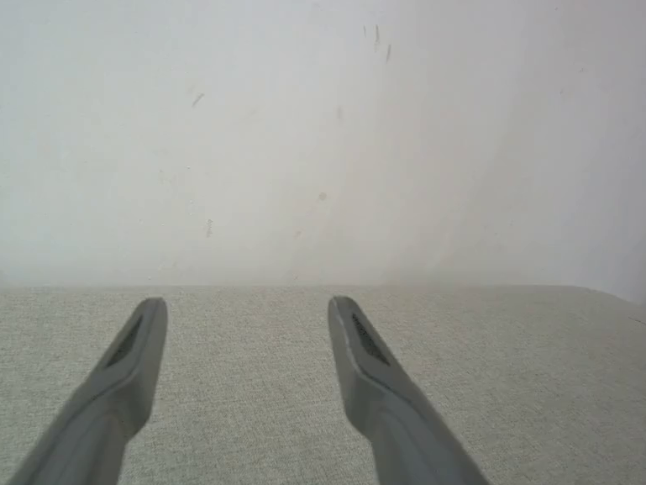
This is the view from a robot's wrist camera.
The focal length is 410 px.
### Who is nearer to the camera, the white wall at (231, 108) or the surface at (532, 259)?
Comparing how far the white wall at (231, 108) and the surface at (532, 259) are from the camera, the nearer is the white wall at (231, 108).

### does the surface at (624, 295) sit further than 440 mm away from the lens
Reply YES or NO.
YES.

### What is the Euclidean distance between the white wall at (231, 108) and the surface at (189, 141)? Roughly is fine.
The straight-line distance between the white wall at (231, 108) and the surface at (189, 141) is 51 mm.

### How far apart, point to point, are the surface at (558, 341) and the surface at (572, 361)? Roughly is fine.
The direct distance between the surface at (558, 341) and the surface at (572, 361) works out to 29 mm.

### Estimate the true distance between the surface at (156, 202) and the surface at (532, 259). Roughly is fine.
A string stretched from the surface at (156, 202) to the surface at (532, 259) would measure 590 mm.

### Depth check: is the surface at (154, 72) in front of the surface at (156, 202) from the camera's point of view? Reply YES or NO.
YES.

